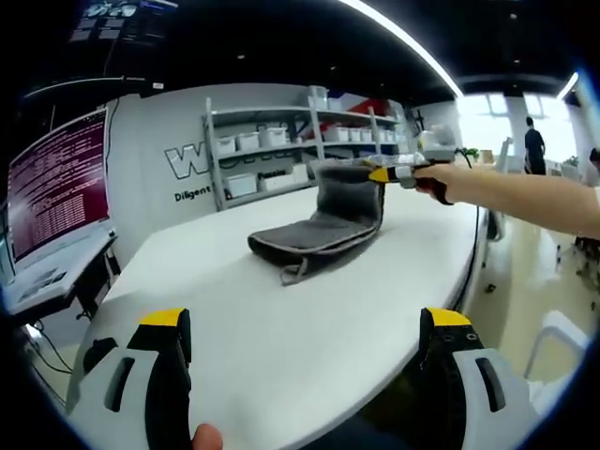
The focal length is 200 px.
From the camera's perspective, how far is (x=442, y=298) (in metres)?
0.167

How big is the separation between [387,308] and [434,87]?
234.83 inches

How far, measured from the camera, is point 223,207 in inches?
85.52

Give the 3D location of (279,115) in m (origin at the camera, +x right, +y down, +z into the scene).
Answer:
(-0.379, -1.699, 2.752)

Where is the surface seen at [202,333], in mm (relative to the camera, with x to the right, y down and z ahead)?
(-116, 123, 180)

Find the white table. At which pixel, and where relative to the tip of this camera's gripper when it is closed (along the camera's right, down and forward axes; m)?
(281, 309), offset (-0.023, 0.047, 0.089)

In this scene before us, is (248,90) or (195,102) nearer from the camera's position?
(195,102)

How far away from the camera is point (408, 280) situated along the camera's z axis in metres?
0.216

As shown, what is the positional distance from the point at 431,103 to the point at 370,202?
21.385 feet

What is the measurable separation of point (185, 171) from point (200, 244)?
94.60 inches

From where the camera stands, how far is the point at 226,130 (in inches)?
100.90

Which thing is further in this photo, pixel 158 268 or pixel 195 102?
pixel 195 102

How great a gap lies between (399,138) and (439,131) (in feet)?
16.507

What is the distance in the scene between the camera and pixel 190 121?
7.426 feet

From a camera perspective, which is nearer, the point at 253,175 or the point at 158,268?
the point at 158,268

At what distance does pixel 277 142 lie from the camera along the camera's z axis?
244.8cm

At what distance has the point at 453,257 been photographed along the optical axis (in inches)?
9.18

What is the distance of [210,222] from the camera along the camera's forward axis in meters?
0.840

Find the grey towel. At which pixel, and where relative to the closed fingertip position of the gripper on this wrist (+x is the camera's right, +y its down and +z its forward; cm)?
(323, 225), offset (4.3, -4.9, 28.8)
